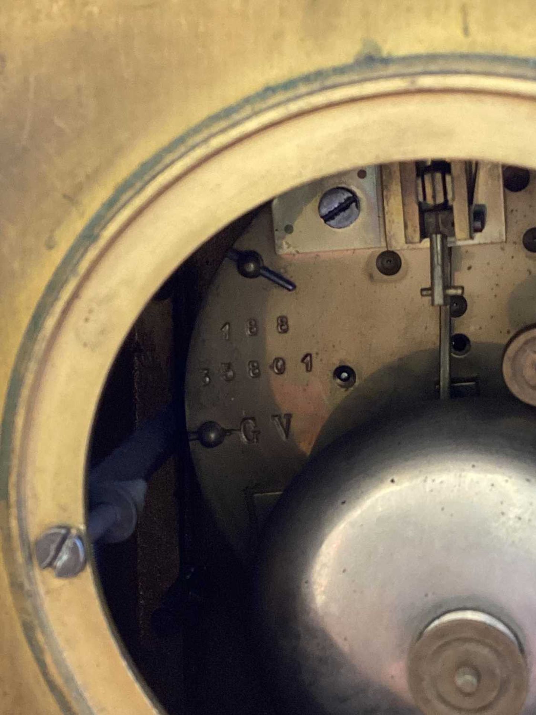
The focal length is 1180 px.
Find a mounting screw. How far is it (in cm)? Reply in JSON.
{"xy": [61, 551], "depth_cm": 15.9}
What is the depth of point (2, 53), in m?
0.154
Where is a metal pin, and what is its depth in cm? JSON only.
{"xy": [257, 268], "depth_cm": 20.1}
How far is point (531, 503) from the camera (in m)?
0.167
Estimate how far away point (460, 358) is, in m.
0.201
